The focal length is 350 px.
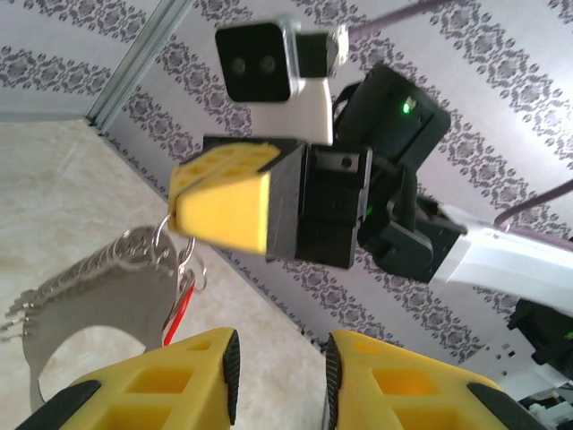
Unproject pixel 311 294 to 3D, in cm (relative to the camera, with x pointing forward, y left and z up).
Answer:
(79.6, -6.9, -17.2)

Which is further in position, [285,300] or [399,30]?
[285,300]

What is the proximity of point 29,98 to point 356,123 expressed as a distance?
2.026ft

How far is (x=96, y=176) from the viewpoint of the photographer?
611 millimetres

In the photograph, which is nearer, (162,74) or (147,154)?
(162,74)

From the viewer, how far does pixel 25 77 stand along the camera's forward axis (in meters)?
0.564

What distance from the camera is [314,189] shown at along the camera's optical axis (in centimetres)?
19.7

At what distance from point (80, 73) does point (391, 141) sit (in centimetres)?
64.1

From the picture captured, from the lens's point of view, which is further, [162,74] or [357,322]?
[357,322]

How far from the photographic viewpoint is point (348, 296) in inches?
30.67

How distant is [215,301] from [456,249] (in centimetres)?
42.7

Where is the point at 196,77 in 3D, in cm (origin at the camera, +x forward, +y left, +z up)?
(72.3, 17.3, 28.9)

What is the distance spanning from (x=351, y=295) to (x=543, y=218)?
0.400 meters

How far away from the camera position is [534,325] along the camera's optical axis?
1.280 ft

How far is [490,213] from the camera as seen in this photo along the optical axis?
26.61 inches

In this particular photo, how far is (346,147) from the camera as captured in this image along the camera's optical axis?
0.646 feet

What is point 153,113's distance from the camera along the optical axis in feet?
2.504

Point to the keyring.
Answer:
(86,299)
